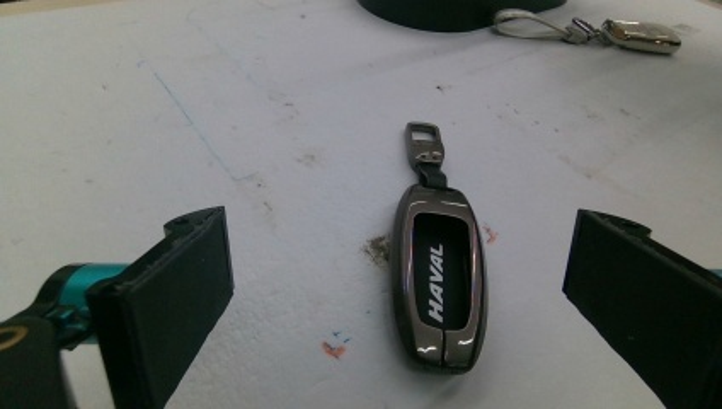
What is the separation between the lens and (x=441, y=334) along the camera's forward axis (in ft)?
0.461

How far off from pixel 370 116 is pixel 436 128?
0.150ft

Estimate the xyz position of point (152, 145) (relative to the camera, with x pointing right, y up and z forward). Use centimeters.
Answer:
(-12.1, 3.4, 21.3)

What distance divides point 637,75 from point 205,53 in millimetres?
378

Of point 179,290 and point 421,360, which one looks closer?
point 179,290

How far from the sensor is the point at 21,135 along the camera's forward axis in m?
0.208

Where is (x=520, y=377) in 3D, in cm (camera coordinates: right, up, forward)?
(6.4, -6.9, 14.7)

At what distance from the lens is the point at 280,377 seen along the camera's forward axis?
0.454ft

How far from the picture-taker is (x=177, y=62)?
0.274 m

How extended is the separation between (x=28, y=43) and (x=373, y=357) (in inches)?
13.12

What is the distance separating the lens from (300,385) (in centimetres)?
13.7

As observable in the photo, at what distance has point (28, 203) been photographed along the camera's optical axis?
0.178m

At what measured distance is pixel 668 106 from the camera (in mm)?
303

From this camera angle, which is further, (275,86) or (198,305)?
(275,86)

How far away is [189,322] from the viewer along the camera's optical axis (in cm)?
7.4

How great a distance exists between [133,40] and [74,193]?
0.166 m

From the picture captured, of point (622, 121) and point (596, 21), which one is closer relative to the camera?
point (622, 121)

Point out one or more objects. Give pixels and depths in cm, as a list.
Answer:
- Haval key fob (441, 273): 16.2 cm
